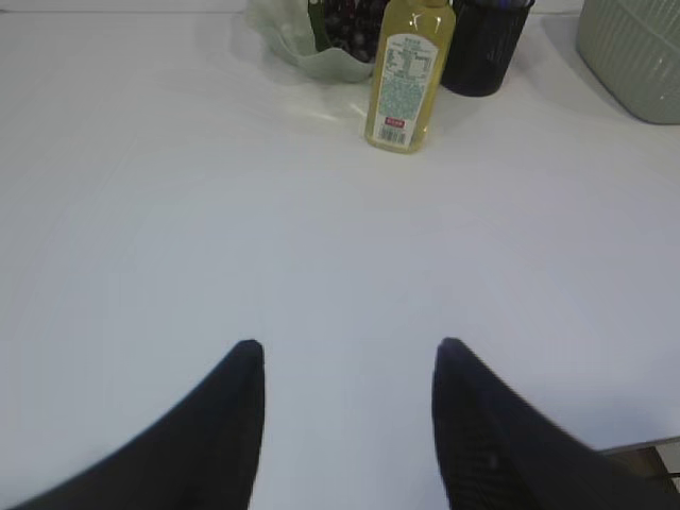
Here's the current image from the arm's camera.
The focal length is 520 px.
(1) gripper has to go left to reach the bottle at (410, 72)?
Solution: nope
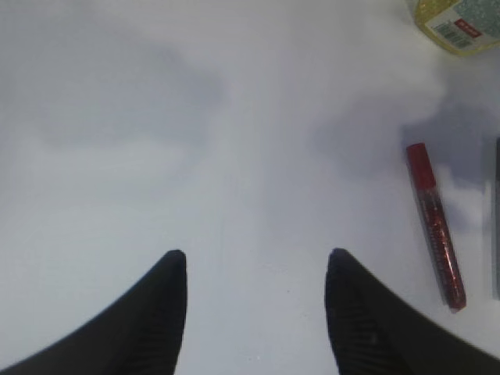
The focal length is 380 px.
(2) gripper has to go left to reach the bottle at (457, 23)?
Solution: nope
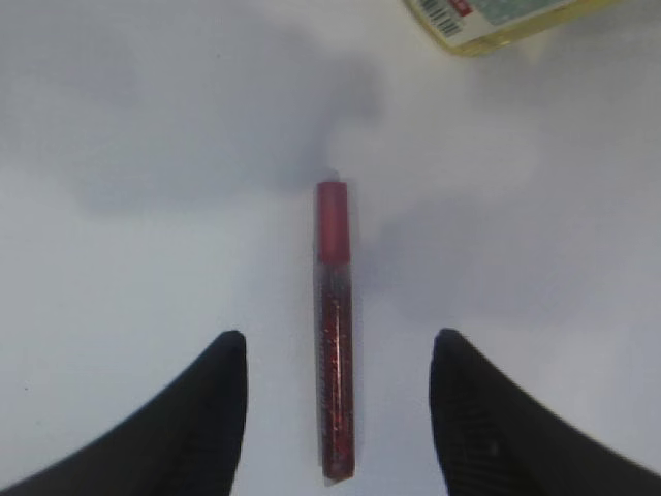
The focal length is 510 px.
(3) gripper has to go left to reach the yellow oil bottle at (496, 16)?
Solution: nope
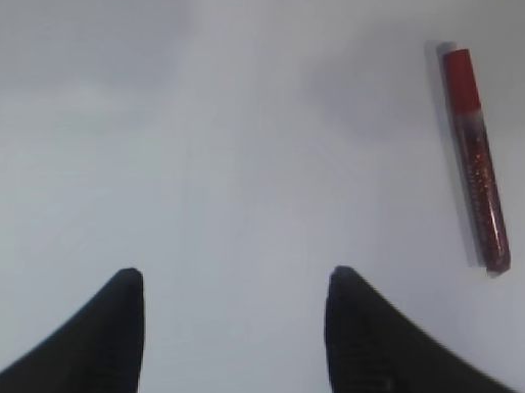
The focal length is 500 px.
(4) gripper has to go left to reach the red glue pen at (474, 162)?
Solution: nope
